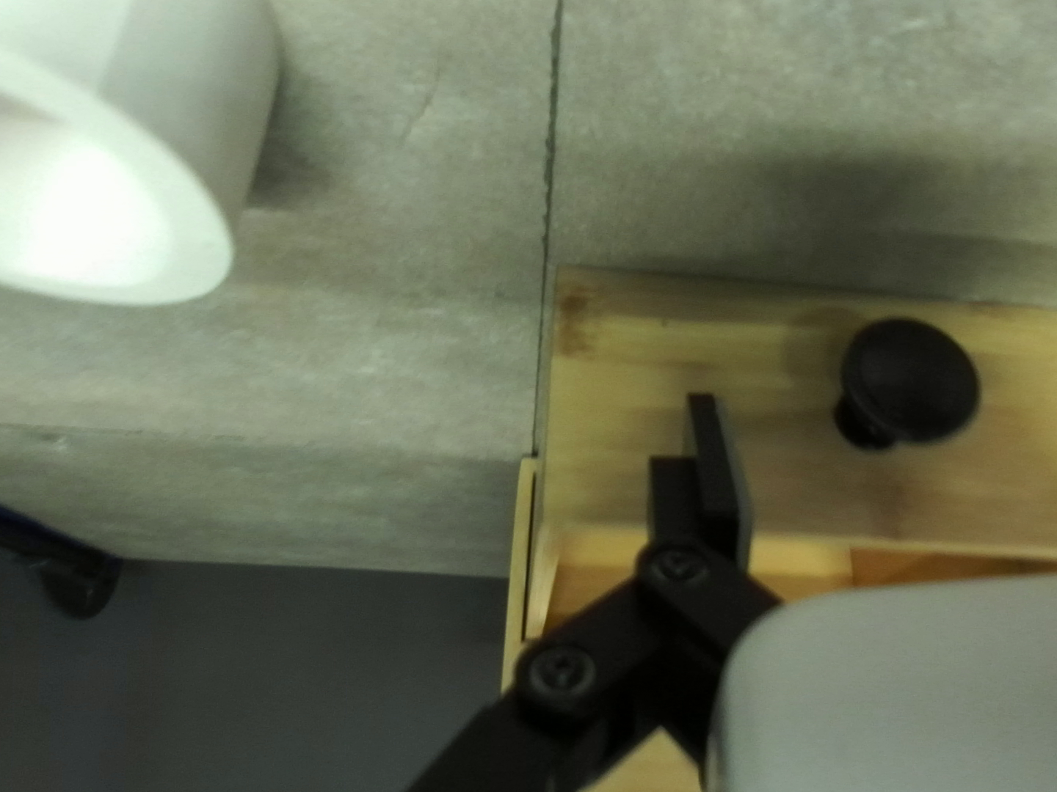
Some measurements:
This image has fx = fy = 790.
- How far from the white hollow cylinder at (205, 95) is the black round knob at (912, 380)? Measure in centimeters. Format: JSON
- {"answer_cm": 13.5}
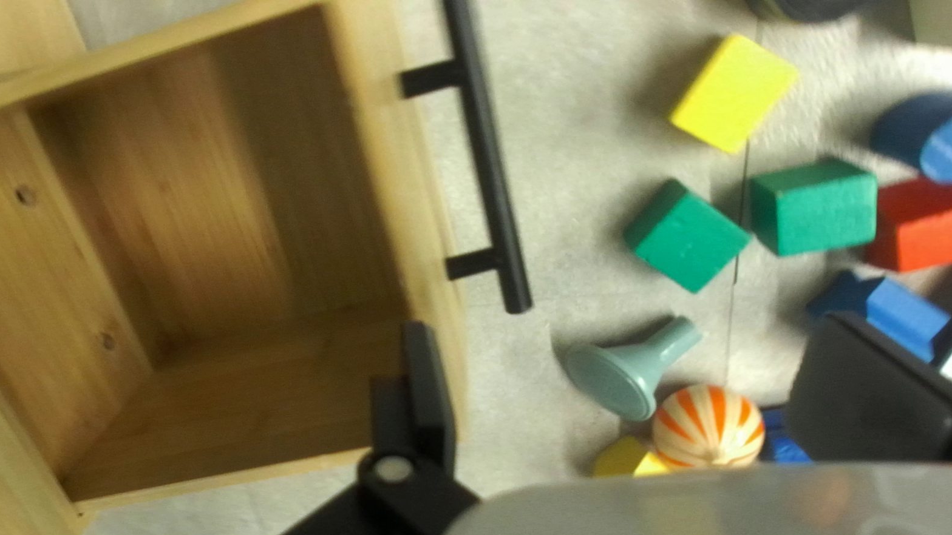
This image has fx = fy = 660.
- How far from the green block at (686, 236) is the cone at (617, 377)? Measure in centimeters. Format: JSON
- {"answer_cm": 7.8}
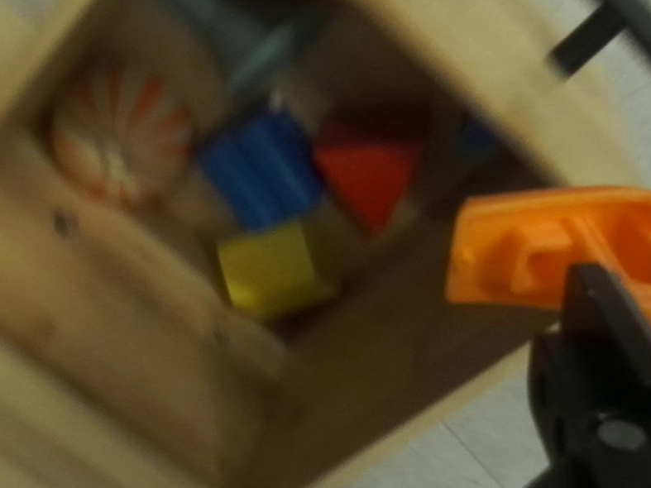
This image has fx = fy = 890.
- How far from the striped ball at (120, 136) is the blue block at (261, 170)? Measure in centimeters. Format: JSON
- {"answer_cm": 5.7}
